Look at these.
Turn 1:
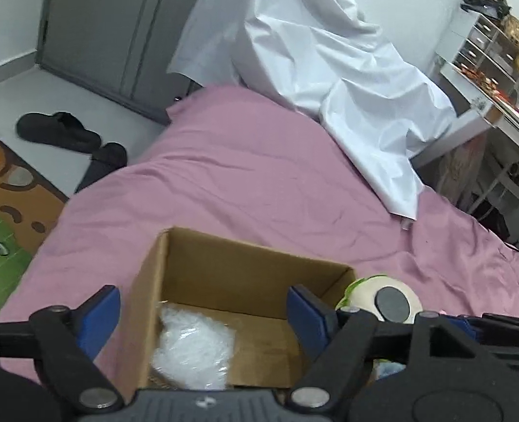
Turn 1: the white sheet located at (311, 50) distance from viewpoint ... 74.9 centimetres
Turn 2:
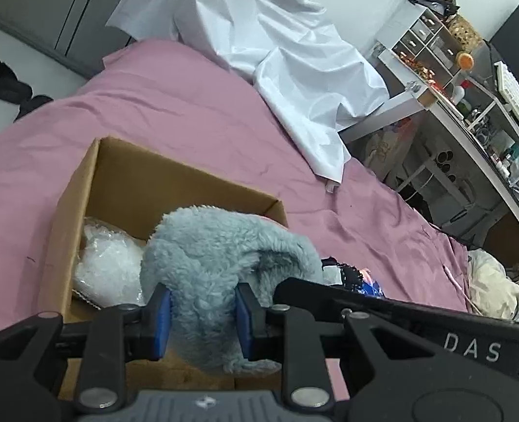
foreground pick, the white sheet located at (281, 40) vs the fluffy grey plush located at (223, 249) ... the fluffy grey plush
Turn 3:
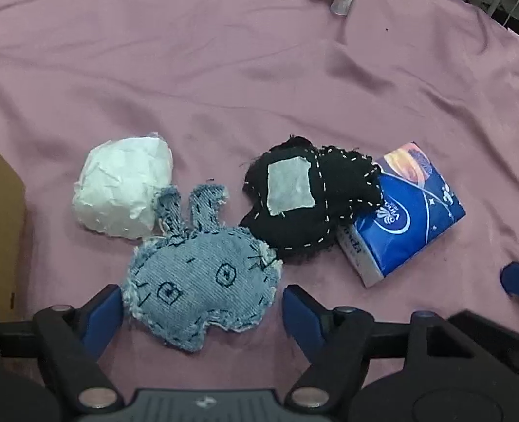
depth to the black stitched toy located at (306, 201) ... 15.5 centimetres
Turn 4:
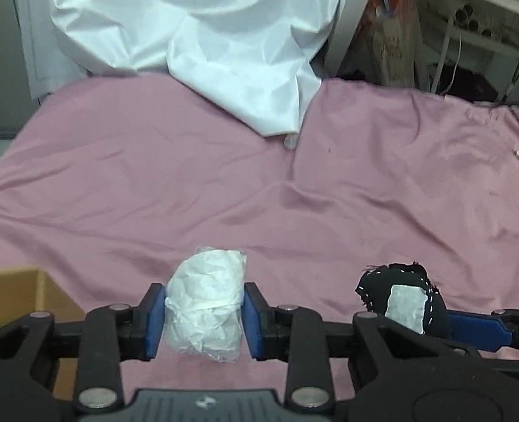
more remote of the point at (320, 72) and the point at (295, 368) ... the point at (320, 72)
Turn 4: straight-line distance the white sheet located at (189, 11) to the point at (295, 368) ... 69.2 centimetres
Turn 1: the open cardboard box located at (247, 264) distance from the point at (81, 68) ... 136.1 centimetres
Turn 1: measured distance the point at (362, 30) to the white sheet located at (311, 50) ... 23.8 centimetres
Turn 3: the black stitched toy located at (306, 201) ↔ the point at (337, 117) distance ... 9.0 centimetres
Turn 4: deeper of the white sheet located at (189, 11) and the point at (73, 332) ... the white sheet located at (189, 11)
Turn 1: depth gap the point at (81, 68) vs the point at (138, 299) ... 102.2 centimetres
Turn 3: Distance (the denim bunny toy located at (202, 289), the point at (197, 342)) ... 2.3 centimetres
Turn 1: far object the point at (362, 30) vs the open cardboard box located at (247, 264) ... the point at (362, 30)
